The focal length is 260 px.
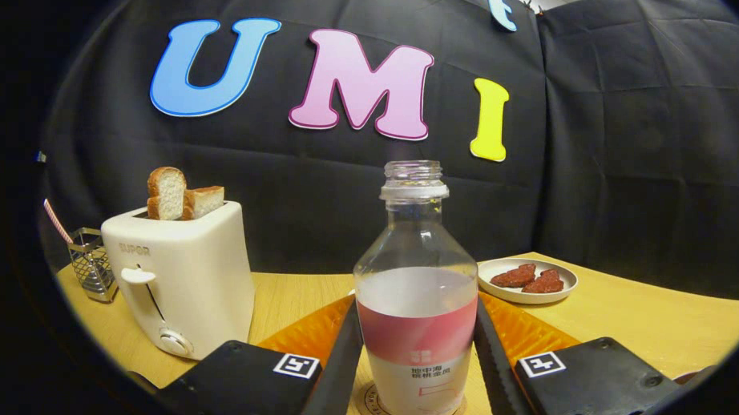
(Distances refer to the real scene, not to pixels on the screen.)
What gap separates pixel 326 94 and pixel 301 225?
1.086 ft

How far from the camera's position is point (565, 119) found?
2.679 ft

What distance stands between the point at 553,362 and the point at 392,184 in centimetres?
10.6

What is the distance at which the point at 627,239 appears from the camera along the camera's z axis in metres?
0.594

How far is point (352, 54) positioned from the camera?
53.6 centimetres

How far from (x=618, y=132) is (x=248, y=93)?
1.189 metres

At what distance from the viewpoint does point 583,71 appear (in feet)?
2.262

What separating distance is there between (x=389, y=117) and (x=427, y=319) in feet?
1.900

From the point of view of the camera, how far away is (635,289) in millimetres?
290

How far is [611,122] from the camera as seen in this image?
0.629 meters

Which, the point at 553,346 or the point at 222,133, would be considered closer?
the point at 553,346

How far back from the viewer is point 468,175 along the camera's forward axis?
27.85 inches

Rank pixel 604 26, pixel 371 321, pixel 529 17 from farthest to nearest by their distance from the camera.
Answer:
pixel 529 17 → pixel 604 26 → pixel 371 321

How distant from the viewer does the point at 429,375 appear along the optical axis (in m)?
0.104

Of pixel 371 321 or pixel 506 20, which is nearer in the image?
pixel 371 321

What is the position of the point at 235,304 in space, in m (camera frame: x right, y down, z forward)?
(-0.142, 0.113, 0.225)

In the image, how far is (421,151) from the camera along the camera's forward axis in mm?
639

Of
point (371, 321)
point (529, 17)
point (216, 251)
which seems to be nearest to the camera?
point (371, 321)

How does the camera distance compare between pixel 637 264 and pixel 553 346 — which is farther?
pixel 637 264

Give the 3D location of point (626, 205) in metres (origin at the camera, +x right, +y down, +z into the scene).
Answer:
(0.901, 0.014, 0.602)

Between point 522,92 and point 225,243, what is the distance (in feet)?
3.432

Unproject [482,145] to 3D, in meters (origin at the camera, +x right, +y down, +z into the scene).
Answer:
(0.338, -0.215, 0.719)

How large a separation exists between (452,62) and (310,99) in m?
0.456
